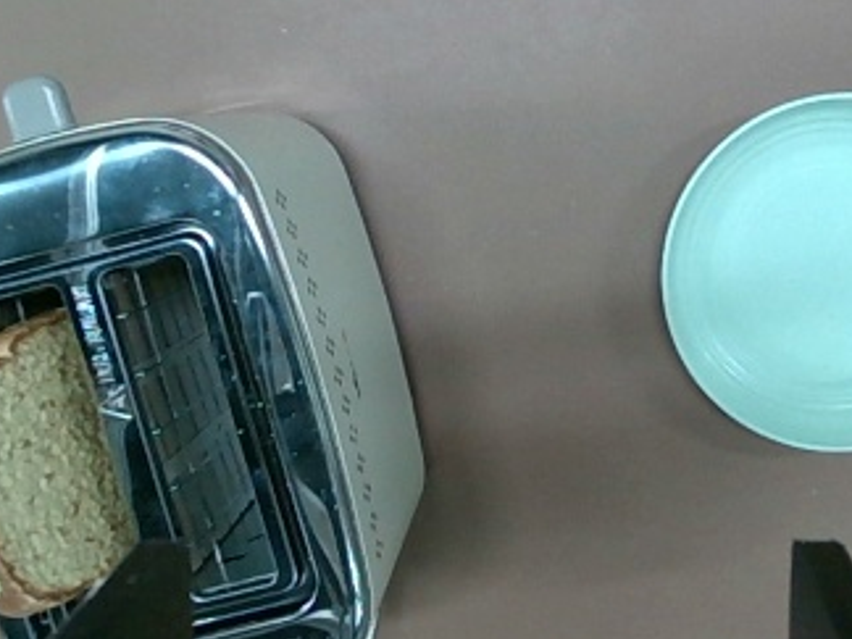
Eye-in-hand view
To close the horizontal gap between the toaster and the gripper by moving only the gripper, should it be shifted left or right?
Left
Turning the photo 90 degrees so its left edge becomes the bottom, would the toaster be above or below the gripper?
Below
